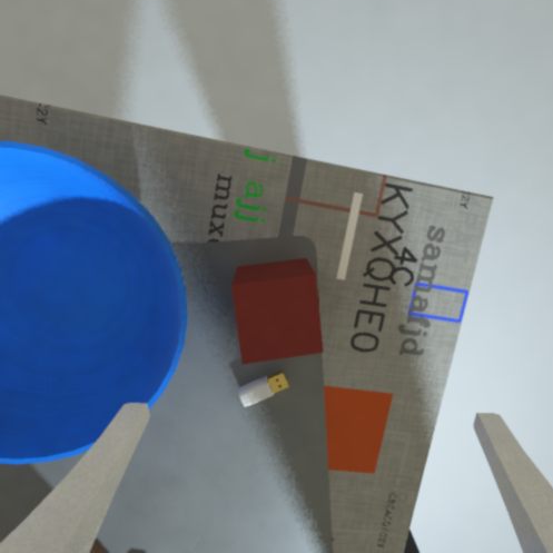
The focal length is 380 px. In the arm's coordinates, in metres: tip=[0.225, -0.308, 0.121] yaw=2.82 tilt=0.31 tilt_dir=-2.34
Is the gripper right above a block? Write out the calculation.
Block: at (277, 310)
Spot straight below the gripper: (289, 306)
Gap right in the image: about -0.007 m
Gap up in the image: about -0.002 m
Image right, in the arm's axes = (cos(yaw), sin(yaw)) = (cos(2.82), sin(2.82)) = (-0.949, 0.316)
Image up, in the arm's axes = (-sin(yaw), cos(yaw)) = (-0.316, -0.949)
Move = gap right * image right + gap up * image up = -0.007 * (-0.949, 0.316) + (-0.002) * (-0.316, -0.949) = (0.007, 0.000) m
Goal = tip + move = (0.225, -0.308) + (0.007, 0.000) = (0.232, -0.308) m
Distance to move = sqrt(0.007^2 + 0.000^2) = 0.007 m
Lined up (within 0.02 m)? 0.007 < 0.02, so yes
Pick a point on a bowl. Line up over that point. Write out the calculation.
Bowl: at (78, 304)
Spot straight below the gripper: (289, 306)
Gap right in the image: about -0.134 m
Gap up in the image: about -0.011 m
Image right, in the arm's axes = (cos(yaw), sin(yaw)) = (cos(2.82), sin(2.82)) = (-0.949, 0.316)
Image up, in the arm's axes = (-sin(yaw), cos(yaw)) = (-0.316, -0.949)
Move = gap right * image right + gap up * image up = -0.134 * (-0.949, 0.316) + (-0.011) * (-0.316, -0.949) = (0.131, -0.032) m
Goal = tip + move = (0.225, -0.308) + (0.131, -0.032) = (0.356, -0.340) m
Distance to move = sqrt(0.131^2 + (-0.032)^2) = 0.135 m
Lined up before moving (within 0.02 m)? 0.135 >= 0.02, so no
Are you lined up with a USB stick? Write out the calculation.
USB stick: at (263, 388)
Spot straight below the gripper: (289, 306)
Gap right in the image: about -0.014 m
Gap up in the image: about -0.072 m
Image right, in the arm's axes = (cos(yaw), sin(yaw)) = (cos(2.82), sin(2.82)) = (-0.949, 0.316)
Image up, in the arm's axes = (-sin(yaw), cos(yaw)) = (-0.316, -0.949)
Move = gap right * image right + gap up * image up = -0.014 * (-0.949, 0.316) + (-0.072) * (-0.316, -0.949) = (0.036, 0.064) m
Goal = tip + move = (0.225, -0.308) + (0.036, 0.064) = (0.261, -0.244) m
Distance to move = sqrt(0.036^2 + 0.064^2) = 0.073 m
Lined up (within 0.02 m)? 0.073 >= 0.02, so no
